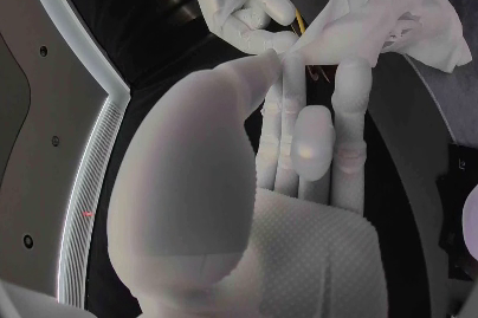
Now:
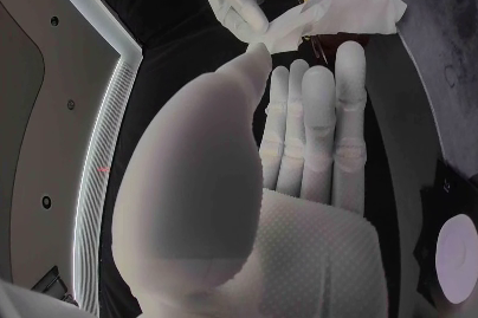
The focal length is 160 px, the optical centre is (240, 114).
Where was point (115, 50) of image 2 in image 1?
[103, 88]
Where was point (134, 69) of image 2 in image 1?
[121, 109]
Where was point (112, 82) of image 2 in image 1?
[99, 121]
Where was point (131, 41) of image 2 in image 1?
[120, 81]
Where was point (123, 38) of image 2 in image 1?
[111, 77]
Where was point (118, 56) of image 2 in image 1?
[106, 95]
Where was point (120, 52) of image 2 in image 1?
[107, 91]
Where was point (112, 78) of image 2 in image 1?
[99, 118]
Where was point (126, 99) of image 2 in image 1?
[112, 141]
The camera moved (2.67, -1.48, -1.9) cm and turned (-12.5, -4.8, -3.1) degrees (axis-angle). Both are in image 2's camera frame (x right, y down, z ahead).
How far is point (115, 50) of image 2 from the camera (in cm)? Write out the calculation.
Same point in image 1: (103, 88)
Lens distortion: too large to triangulate
Depth by eye ~ 89.0 cm
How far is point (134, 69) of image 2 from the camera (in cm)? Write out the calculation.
Same point in image 1: (121, 109)
Lens distortion: too large to triangulate
Depth by eye ~ 99.2 cm
